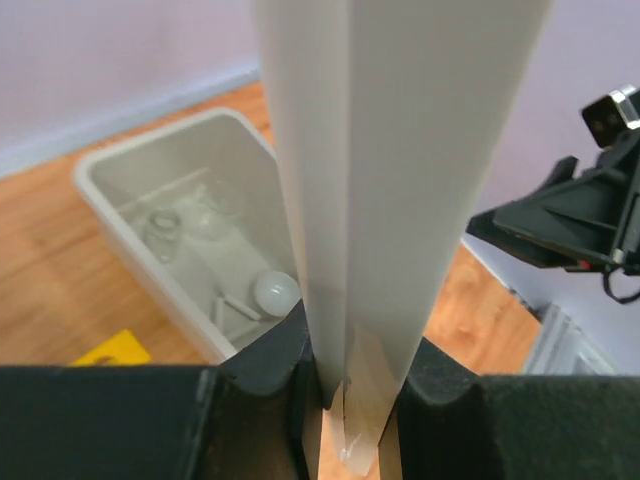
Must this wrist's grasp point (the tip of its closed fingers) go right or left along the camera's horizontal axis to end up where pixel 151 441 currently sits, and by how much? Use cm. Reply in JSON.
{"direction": "left", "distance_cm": 2.3}

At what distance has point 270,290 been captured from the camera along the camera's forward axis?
0.593m

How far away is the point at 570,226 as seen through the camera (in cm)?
28.6

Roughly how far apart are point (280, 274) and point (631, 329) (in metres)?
0.667

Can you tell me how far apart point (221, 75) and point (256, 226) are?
1.049 feet

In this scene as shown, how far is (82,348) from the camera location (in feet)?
1.624

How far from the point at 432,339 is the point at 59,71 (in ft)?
2.056

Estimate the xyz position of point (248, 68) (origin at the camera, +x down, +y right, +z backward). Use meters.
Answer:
(-0.318, -0.131, -0.814)

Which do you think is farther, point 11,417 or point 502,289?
point 502,289

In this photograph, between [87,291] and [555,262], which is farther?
[87,291]

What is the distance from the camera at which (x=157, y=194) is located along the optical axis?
579 mm

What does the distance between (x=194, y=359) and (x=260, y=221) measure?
20.2 centimetres

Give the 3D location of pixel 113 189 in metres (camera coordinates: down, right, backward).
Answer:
(-0.057, -0.231, -0.503)

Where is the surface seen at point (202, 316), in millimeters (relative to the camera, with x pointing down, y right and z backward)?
(72, -109, -412)

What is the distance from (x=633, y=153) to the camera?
28.5cm

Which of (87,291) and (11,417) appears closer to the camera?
(11,417)

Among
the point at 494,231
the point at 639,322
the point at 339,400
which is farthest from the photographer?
the point at 639,322

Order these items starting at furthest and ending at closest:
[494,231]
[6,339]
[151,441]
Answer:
1. [6,339]
2. [494,231]
3. [151,441]

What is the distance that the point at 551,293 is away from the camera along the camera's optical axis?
83.2 cm

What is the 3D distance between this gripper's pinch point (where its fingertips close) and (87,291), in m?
0.474

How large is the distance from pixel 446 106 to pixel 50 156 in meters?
0.670

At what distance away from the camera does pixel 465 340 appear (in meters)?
0.709

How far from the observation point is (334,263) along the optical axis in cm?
6.4

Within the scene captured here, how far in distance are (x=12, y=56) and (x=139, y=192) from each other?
0.183m

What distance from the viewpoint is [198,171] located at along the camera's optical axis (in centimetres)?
61.4

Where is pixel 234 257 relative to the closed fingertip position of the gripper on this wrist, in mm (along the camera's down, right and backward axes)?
(5, -130, -469)

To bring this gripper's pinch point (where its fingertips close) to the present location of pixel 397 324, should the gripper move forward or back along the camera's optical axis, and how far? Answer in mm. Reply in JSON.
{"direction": "back", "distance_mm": 79}
